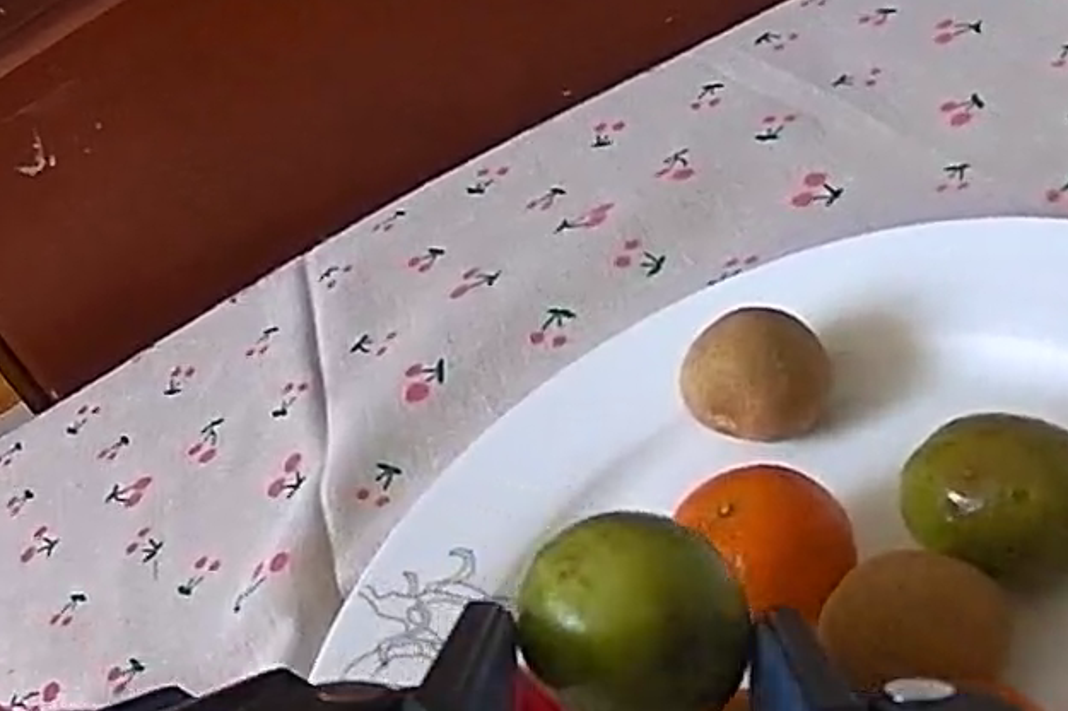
If I tell someone to run a cable straight from the camera to one object, which needs more cable, the green fruit seen at column 627, row 602 or the orange seen at column 780, row 532? Answer in JSON.
Answer:
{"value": "the orange"}
If a portrait-mode effect kept the foreground crisp and blurred the background, which of the orange seen at column 780, row 532 or the green fruit seen at column 627, row 602 would end up sharper? Answer in JSON.
Answer:
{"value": "the green fruit"}
Which way should the gripper drift, right or left, to bump into the orange seen at column 780, row 532? Answer in JSON.
Answer:
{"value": "right"}
